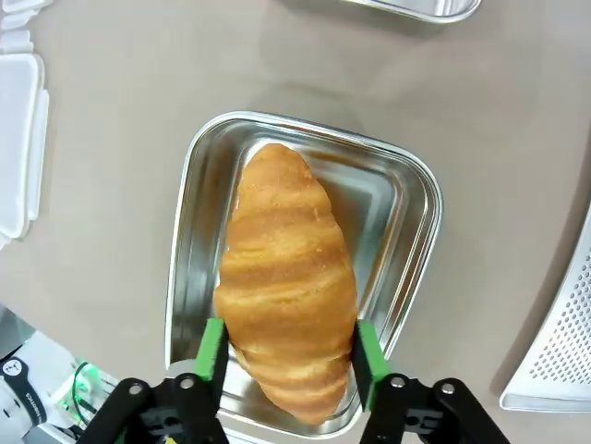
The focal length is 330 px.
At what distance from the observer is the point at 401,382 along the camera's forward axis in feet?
0.329

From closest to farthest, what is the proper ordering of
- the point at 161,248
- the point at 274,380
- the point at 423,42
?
the point at 274,380 → the point at 423,42 → the point at 161,248

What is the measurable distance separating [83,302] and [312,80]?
28.6cm

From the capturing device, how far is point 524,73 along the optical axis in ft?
0.535

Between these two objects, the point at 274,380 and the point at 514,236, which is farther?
the point at 514,236

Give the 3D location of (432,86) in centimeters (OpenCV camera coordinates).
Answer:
(8.2, -8.6, 17.9)

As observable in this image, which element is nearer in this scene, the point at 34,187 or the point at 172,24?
the point at 172,24

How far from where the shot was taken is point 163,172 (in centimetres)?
22.4

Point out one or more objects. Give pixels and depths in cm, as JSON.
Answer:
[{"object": "steel container", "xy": [406, 200], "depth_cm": 19.8}, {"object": "golden croissant", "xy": [287, 278], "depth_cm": 11.8}]

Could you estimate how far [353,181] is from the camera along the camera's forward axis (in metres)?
0.199

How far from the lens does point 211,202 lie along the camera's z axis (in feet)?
0.635

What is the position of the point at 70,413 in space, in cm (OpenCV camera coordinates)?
(-36.2, 29.5, 39.0)

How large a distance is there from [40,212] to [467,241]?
0.368 metres

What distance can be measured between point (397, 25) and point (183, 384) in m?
0.212

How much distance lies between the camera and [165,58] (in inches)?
7.89

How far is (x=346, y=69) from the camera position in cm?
18.5

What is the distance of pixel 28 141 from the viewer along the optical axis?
24.0 cm

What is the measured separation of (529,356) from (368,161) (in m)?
0.207
